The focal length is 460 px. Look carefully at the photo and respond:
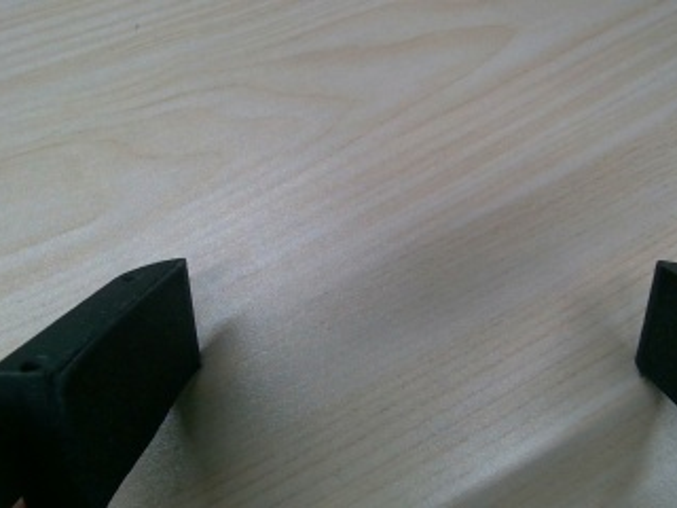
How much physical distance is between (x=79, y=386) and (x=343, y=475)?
0.083 m

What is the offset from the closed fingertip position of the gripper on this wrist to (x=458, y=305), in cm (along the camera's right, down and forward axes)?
(2.0, 0.9, 3.2)

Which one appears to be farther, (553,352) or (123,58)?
(123,58)

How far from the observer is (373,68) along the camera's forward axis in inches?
7.25

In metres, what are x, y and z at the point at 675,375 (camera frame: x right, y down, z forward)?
(0.072, 0.026, 0.091)

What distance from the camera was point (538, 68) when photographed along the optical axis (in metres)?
0.179

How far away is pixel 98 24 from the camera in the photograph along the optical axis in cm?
20.7

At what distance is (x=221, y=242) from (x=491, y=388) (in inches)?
3.90

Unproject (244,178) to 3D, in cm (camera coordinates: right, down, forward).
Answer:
(-3.3, -2.7, 16.8)

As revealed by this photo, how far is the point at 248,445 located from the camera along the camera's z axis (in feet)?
0.438

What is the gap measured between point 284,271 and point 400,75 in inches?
3.65

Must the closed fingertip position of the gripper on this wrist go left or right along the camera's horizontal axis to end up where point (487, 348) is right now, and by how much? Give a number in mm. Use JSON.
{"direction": "right", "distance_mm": 28}

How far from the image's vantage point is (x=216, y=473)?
0.131 m

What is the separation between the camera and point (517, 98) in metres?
0.174

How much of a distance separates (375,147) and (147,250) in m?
0.087

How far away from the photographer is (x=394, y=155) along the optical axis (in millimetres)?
167

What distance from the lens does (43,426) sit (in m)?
0.068

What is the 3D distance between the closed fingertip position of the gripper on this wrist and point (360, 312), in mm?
37

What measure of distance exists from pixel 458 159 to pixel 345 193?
0.043 meters

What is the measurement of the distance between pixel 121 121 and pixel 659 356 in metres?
0.192

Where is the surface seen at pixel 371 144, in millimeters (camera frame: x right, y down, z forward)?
(12, -40, 169)

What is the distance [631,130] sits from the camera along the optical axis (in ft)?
0.541

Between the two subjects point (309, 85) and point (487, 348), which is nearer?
point (487, 348)

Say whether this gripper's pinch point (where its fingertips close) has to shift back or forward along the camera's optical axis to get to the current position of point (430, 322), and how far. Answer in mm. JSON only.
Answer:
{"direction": "forward", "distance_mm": 31}
